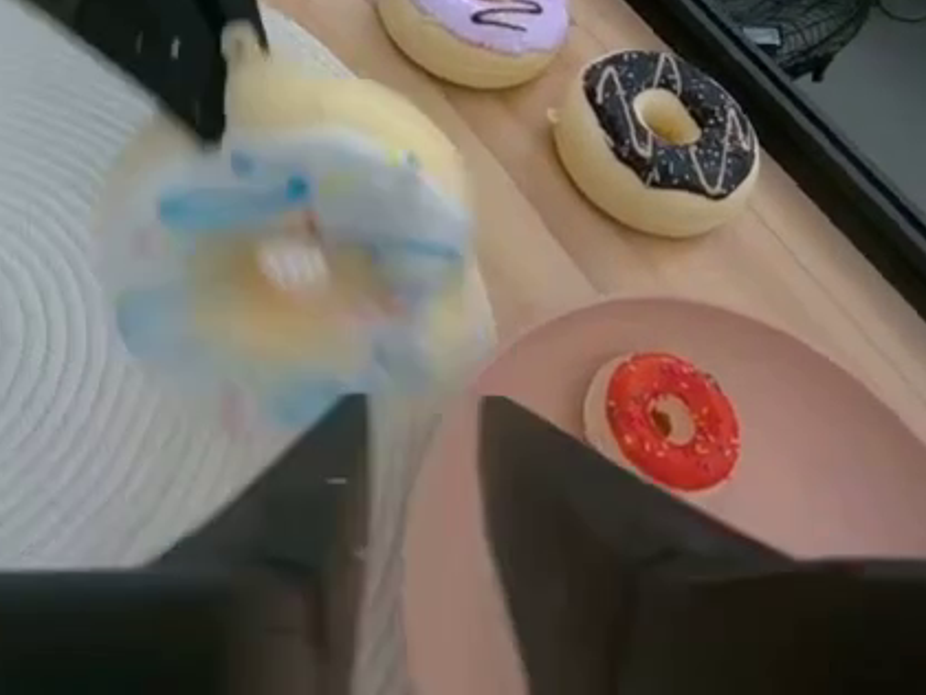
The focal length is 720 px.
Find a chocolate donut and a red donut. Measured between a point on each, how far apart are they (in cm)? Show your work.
Chocolate donut: at (707, 166), depth: about 26.5 cm
Red donut: at (658, 401), depth: about 22.4 cm
Gap across the image: about 8.9 cm
Depth gap = 26.5 - 22.4 = 4.1 cm
Straight-line distance = sqrt(gap across the image^2 + depth gap^2) = sqrt(8.9^2 + 4.1^2) = 9.8 cm
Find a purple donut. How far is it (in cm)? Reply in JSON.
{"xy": [506, 14], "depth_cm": 28.1}
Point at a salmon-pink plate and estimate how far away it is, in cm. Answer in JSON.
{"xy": [839, 489], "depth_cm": 24.5}
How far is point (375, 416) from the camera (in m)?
0.219
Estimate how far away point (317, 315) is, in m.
0.144
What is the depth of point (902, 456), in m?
0.235
